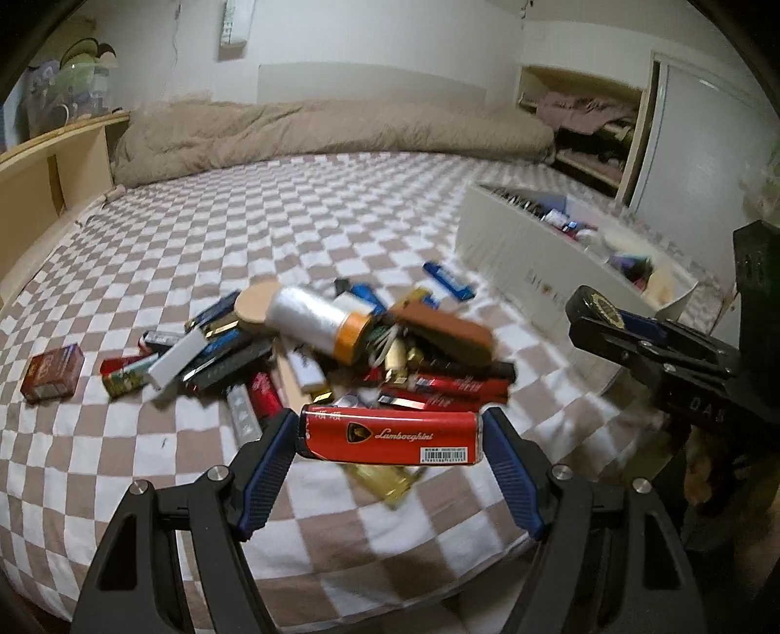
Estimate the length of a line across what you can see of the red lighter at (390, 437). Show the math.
Physical span ≈ 2.2 cm
Opposite edges: (390, 407), (390, 465)
Span in the image = 465 - 407 = 58 px
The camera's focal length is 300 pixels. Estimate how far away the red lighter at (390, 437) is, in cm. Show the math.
Depth = focal length * physical span / span in the image = 300 * 2.2 / 58 = 11.4 cm
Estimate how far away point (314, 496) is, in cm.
16.7
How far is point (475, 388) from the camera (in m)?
0.234
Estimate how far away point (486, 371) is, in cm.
24.9
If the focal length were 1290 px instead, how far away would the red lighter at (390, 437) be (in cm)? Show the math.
Depth = focal length * physical span / span in the image = 1290 * 2.2 / 58 = 48.9 cm
